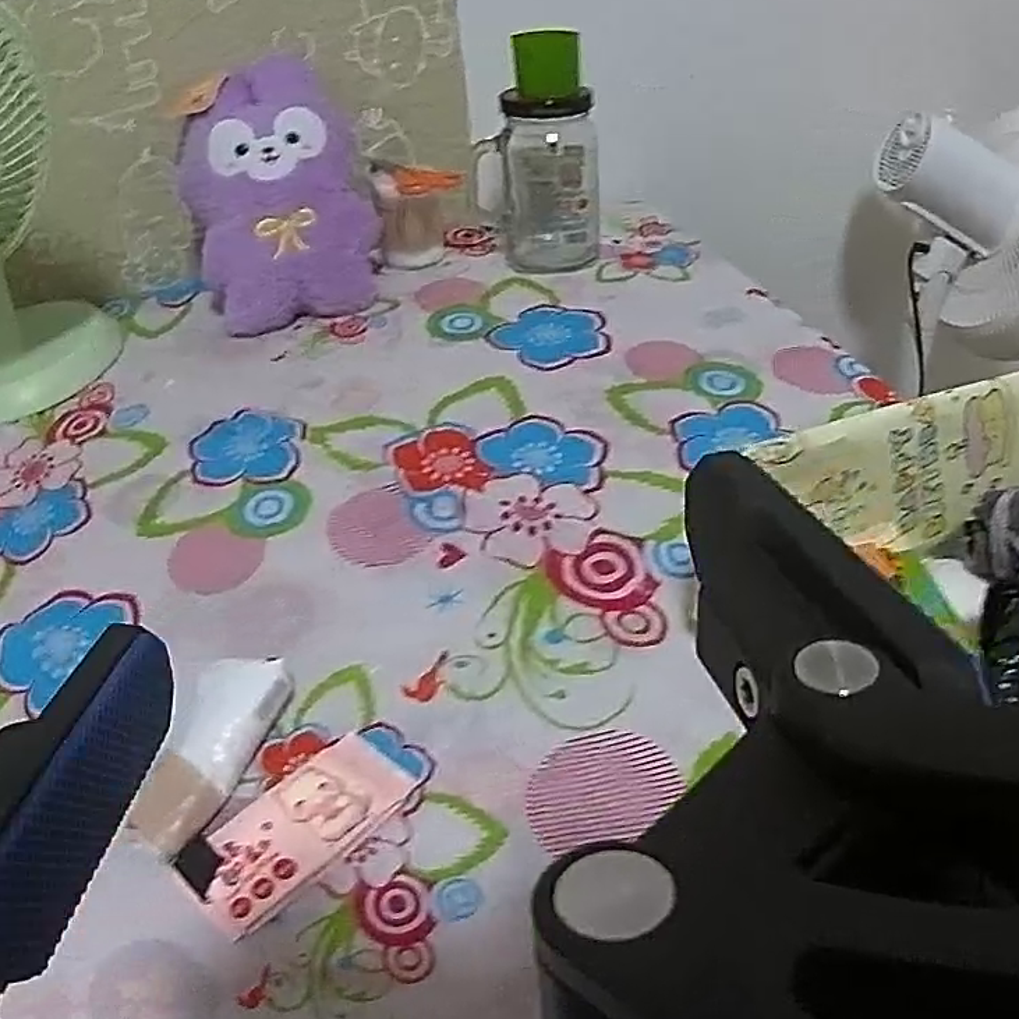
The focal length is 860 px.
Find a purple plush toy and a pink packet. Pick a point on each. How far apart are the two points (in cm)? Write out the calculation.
Purple plush toy: at (283, 197), depth ≈ 59.8 cm
Pink packet: at (311, 824), depth ≈ 27.0 cm
Gap across the image ≈ 30.7 cm
Depth gap = 59.8 - 27.0 = 32.8 cm
Total distance = √(gap across the image² + depth gap²) = √(30.7² + 32.8²) = 44.9 cm
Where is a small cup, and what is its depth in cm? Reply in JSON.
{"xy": [413, 225], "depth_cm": 68.0}
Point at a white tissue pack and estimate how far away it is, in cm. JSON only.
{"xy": [239, 713], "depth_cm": 30.7}
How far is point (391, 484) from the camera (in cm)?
45.1
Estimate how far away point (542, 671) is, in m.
0.336
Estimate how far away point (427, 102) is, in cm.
71.6
